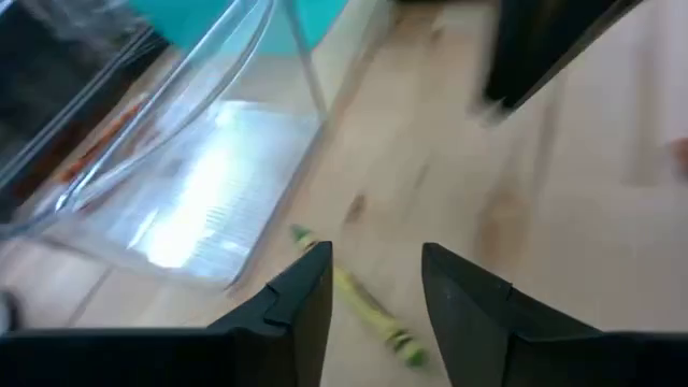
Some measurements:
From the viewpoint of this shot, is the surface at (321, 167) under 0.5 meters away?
Yes.
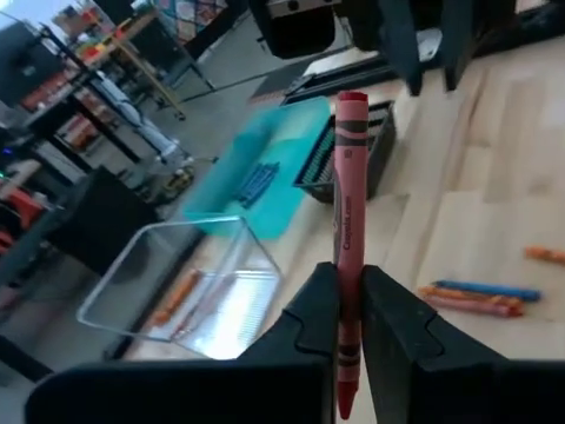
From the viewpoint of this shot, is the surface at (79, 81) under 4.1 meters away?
Yes.
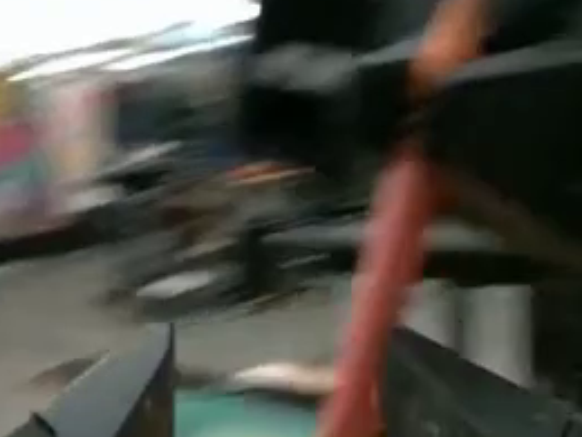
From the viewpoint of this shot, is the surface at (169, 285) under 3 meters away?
No.
